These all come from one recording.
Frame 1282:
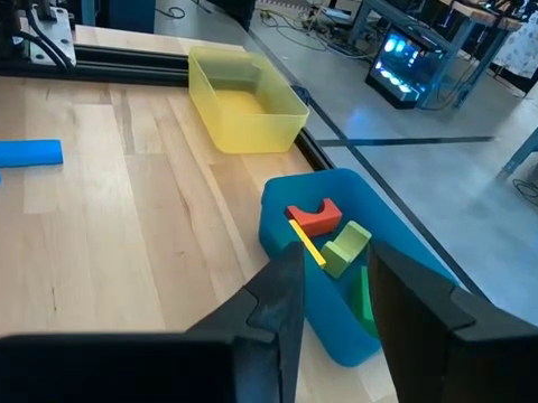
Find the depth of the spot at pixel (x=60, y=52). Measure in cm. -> about 50.4 cm
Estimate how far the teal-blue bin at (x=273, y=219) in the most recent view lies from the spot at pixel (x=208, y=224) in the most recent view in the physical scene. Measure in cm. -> about 7.8 cm
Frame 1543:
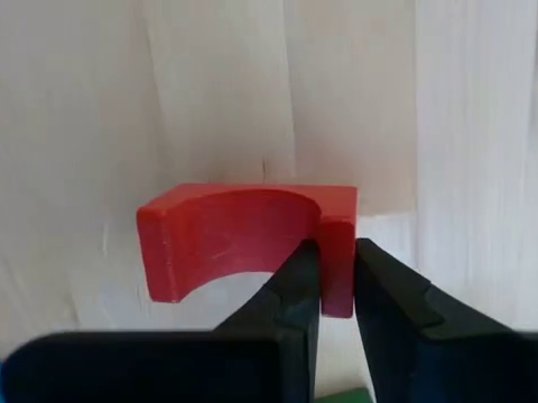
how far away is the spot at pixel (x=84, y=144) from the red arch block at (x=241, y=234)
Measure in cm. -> about 7.1 cm
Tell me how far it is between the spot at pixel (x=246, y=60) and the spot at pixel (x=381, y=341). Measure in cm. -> about 10.7 cm
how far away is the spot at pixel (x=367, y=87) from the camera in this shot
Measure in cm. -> about 13.9 cm
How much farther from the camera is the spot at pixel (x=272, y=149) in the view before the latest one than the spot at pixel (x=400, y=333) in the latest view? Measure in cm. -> 44.4 cm
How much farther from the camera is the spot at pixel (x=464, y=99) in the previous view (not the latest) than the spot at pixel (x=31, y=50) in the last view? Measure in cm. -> 328.2 cm
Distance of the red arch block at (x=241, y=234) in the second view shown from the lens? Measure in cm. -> about 12.7 cm
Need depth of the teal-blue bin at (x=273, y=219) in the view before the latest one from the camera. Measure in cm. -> about 35.6 cm
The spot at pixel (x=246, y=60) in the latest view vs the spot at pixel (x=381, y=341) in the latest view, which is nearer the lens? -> the spot at pixel (x=381, y=341) in the latest view
